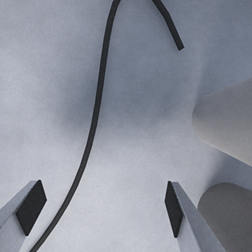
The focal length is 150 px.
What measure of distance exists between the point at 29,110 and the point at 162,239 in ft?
0.568

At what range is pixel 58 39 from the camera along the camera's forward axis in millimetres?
125

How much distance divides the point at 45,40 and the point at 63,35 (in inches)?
0.61

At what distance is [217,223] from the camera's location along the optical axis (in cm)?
11.9

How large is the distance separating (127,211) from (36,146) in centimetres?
10.2

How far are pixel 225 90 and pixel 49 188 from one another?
0.531 ft

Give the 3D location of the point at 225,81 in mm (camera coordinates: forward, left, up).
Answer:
(144, -93, 42)

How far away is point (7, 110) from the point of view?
0.409 feet

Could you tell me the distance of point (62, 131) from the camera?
13.1 centimetres

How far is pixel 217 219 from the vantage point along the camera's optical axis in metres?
0.120

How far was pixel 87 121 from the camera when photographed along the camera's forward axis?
13.3cm

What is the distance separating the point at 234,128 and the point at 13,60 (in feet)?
0.548

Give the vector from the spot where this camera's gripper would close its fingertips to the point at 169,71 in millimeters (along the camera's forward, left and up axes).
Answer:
(54, -51, 85)

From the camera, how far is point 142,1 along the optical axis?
0.130m

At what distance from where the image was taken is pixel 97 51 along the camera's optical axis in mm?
129

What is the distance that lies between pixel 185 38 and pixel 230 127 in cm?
9.3

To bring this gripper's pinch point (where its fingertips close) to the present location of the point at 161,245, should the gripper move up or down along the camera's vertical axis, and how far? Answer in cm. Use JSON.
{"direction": "down", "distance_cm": 8.2}

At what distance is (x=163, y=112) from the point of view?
0.140 meters

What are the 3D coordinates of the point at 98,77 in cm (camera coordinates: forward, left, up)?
(12.7, 2.3, 4.0)

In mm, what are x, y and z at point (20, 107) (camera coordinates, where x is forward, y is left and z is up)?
(126, 89, 16)
